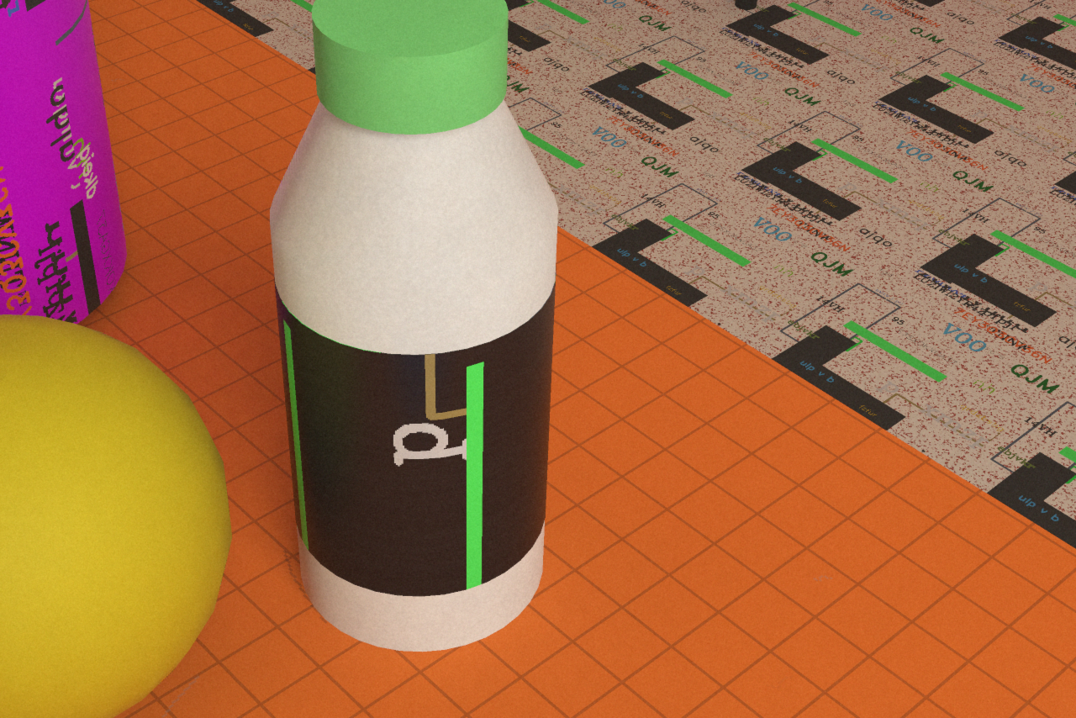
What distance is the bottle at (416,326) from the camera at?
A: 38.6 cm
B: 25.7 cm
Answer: B: 25.7 cm
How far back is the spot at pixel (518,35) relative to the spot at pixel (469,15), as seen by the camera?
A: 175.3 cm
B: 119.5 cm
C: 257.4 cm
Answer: A: 175.3 cm
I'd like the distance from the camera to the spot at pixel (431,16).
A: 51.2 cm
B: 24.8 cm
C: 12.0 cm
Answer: B: 24.8 cm
